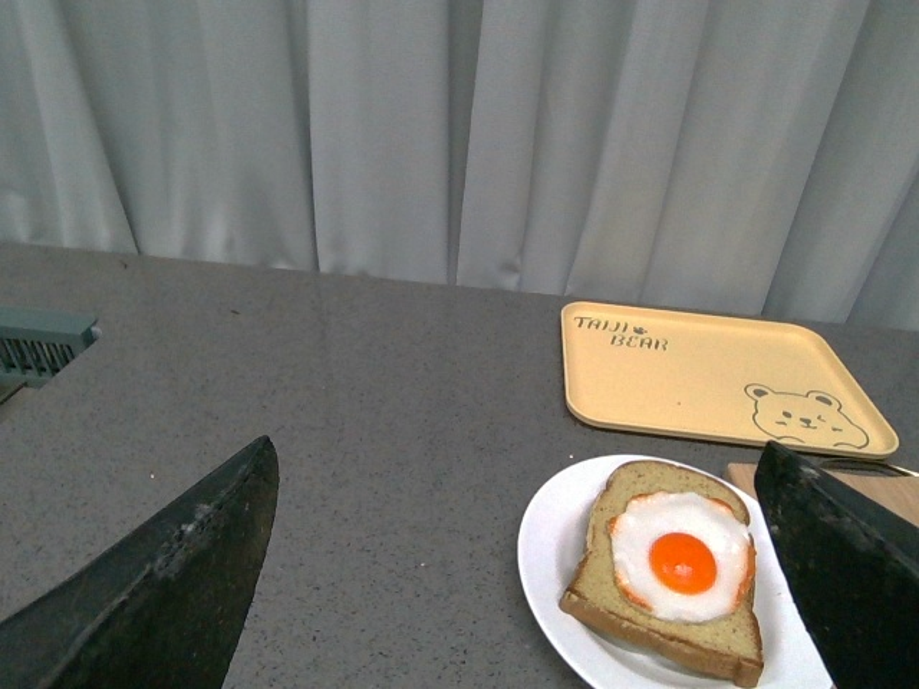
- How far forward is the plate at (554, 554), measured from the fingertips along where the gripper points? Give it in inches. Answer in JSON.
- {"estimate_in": 7.3}
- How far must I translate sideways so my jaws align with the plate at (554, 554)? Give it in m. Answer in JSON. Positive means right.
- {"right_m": 0.055}
